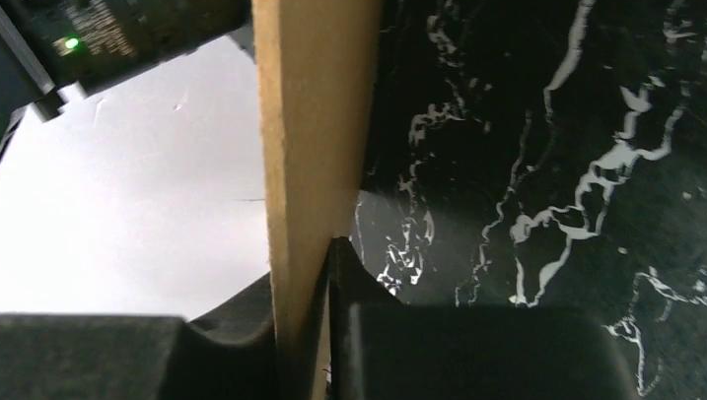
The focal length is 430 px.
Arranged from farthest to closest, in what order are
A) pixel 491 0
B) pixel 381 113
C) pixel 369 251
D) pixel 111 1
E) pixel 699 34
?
pixel 369 251, pixel 381 113, pixel 491 0, pixel 111 1, pixel 699 34

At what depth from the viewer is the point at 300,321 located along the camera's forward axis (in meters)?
0.10

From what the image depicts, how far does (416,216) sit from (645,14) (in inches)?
8.05

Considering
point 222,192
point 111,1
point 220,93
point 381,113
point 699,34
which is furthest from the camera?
point 222,192

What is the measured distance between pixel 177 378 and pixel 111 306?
65.4 centimetres

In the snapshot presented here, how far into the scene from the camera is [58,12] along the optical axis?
7.90 inches

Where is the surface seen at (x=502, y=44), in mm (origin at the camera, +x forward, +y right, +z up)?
(234, 81, 85)

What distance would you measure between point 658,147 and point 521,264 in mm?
105

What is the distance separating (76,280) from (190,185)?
7.51 inches

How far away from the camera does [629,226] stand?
0.20m

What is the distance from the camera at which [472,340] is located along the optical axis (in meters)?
0.03

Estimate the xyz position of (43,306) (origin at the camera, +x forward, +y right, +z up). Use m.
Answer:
(0.537, -0.400, -0.138)

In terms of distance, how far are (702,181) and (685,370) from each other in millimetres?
87

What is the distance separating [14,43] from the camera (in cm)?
18.9

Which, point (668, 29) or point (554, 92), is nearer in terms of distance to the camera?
point (668, 29)

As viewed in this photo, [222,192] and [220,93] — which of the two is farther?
[222,192]

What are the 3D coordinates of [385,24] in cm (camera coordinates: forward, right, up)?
(31.8, 2.3, 13.1)

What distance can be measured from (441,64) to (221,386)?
0.26 m

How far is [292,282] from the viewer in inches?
3.34

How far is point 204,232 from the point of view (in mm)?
607

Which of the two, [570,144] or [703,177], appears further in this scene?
[570,144]

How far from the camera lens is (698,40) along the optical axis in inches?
6.30

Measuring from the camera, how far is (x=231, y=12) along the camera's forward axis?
0.812ft
